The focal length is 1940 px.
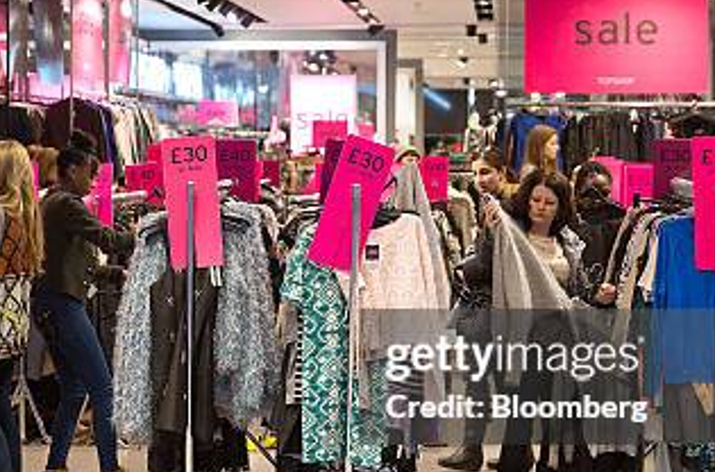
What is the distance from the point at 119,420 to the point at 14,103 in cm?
1003

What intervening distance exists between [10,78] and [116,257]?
655 cm

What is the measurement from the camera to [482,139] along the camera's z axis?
17.7 metres

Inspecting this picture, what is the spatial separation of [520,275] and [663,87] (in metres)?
7.69

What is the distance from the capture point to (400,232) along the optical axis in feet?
23.3

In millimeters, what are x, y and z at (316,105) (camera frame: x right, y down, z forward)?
(-484, -1545, 22960)

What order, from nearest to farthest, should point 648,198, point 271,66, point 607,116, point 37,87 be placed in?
point 648,198 → point 607,116 → point 37,87 → point 271,66

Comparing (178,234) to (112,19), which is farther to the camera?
(112,19)

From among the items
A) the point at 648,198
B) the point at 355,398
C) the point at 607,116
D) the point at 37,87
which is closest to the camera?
the point at 355,398

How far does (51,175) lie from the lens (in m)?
9.48

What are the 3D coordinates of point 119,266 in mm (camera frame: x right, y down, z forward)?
(-1259, 162, 10199)

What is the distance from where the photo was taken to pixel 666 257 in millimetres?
7086

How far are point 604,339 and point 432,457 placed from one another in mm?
3020

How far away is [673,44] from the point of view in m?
14.9

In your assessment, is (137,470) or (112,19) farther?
(112,19)

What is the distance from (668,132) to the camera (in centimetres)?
1439

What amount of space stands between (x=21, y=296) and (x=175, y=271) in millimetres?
939

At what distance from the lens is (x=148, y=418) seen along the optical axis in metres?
7.18

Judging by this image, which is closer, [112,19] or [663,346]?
[663,346]

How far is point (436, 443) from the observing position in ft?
23.6

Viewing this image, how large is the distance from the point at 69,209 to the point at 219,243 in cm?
144

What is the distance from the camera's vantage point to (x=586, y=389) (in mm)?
7181

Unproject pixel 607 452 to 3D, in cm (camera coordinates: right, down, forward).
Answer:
(98, 85, 769)
